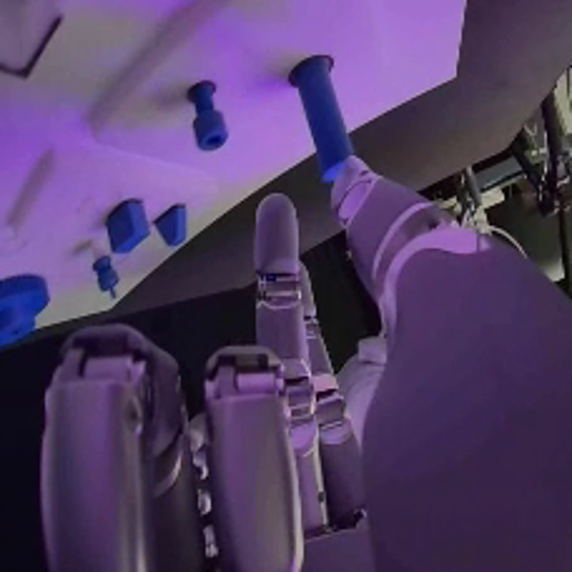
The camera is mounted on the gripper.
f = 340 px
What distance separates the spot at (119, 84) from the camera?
Close to 11.3cm.
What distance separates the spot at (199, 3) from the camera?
Close to 9.6cm.
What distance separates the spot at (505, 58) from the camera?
Close to 20.6cm.
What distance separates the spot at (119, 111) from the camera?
Close to 12.3cm.
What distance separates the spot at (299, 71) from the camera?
Close to 14.0cm.
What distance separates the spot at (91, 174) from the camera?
Close to 14.8cm.
